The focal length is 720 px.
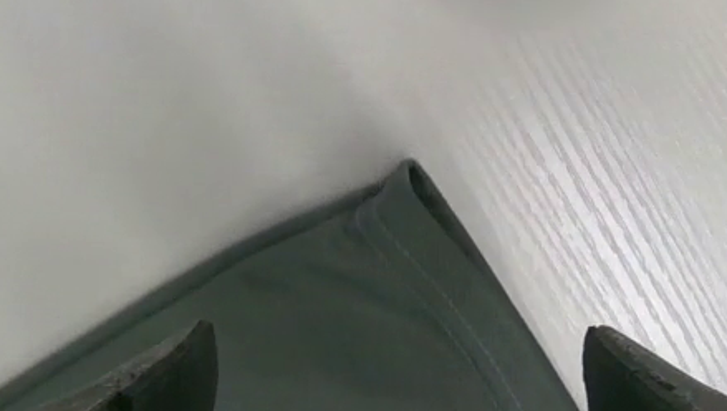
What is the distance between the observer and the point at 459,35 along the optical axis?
0.699ft

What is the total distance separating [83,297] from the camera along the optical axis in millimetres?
224

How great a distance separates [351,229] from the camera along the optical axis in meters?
0.218

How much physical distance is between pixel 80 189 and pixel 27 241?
23 mm

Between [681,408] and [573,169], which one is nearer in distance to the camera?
[681,408]

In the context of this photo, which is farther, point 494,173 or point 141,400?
point 494,173

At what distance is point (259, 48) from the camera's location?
217 millimetres

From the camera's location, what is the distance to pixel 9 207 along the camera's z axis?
0.224m

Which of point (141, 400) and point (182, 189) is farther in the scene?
point (182, 189)

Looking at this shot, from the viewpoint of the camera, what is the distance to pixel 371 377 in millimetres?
219

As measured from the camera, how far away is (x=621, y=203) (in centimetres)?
21.2

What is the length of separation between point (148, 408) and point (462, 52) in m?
0.143

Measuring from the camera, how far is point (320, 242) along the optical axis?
21.8 cm

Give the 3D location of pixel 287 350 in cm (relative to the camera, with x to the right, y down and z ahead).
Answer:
(-2.3, 4.5, 22.1)

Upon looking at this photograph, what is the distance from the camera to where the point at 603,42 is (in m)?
0.210

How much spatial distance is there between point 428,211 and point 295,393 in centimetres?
7.0

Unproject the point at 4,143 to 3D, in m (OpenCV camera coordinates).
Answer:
(-0.107, -0.018, 0.224)

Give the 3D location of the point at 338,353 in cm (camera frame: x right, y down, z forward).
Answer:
(-0.7, 4.6, 22.0)

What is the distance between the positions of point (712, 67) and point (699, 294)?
0.069 m

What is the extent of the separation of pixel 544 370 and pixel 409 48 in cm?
10.6

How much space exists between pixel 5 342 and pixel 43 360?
1.3 cm
